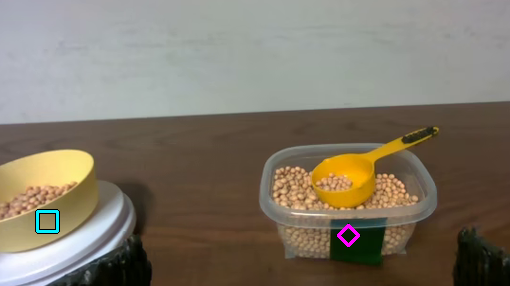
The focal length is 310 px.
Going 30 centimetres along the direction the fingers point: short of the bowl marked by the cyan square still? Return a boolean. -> false
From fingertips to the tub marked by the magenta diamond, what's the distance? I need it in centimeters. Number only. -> 18.3
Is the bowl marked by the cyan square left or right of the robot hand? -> left
